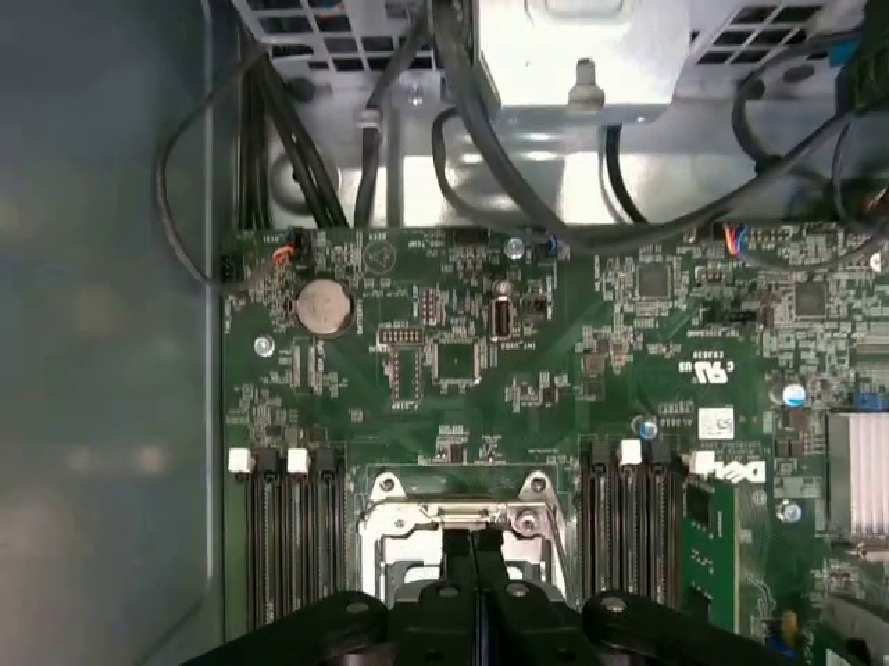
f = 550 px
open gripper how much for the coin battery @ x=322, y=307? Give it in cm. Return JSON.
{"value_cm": 2.1}
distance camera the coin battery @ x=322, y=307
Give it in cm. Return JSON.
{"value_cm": 20.2}
